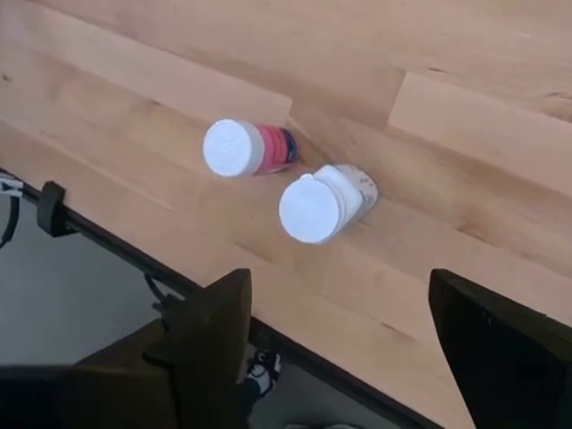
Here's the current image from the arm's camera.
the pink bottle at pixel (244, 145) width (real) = 3.5 centimeters
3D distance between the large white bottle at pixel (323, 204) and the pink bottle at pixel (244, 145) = 6.7 centimeters
